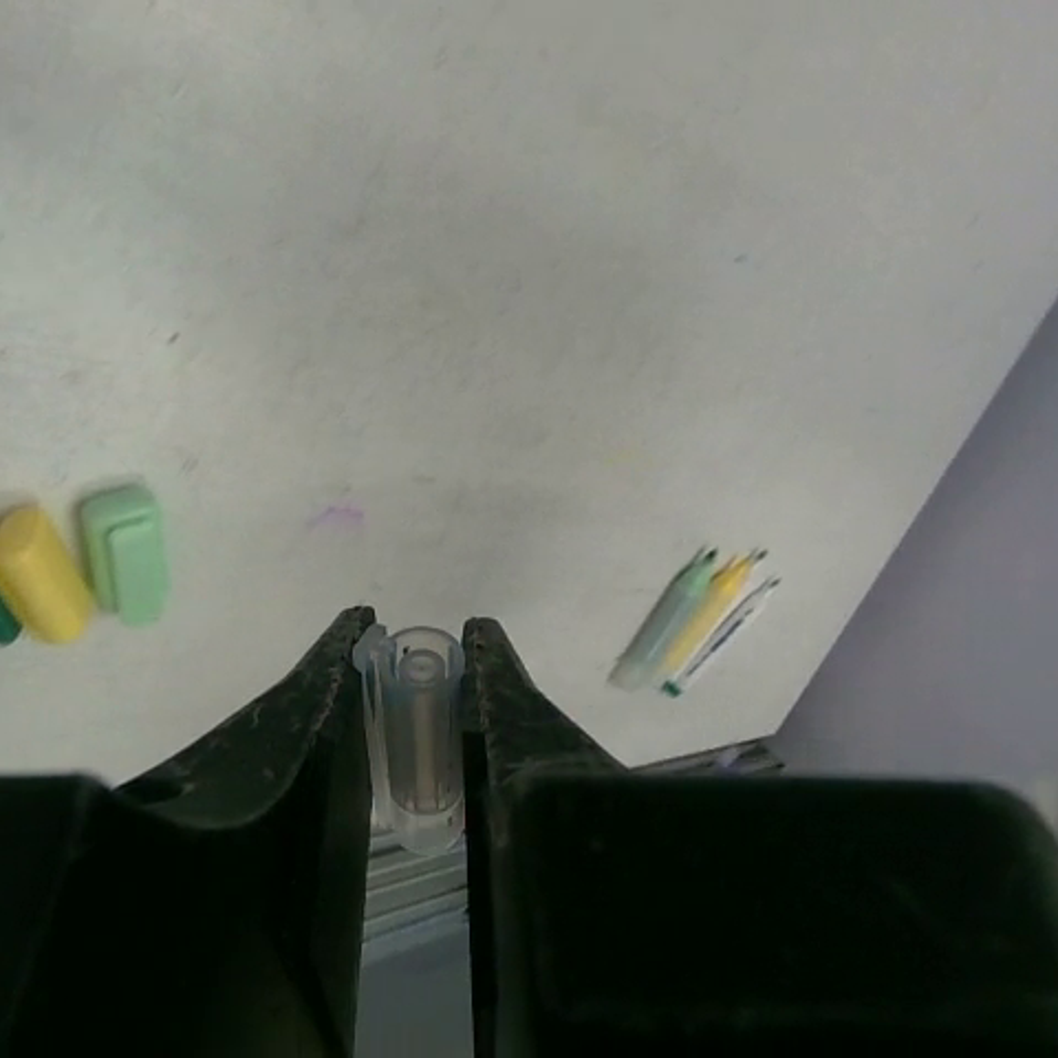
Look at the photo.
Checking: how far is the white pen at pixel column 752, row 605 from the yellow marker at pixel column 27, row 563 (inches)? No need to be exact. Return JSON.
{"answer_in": 20}
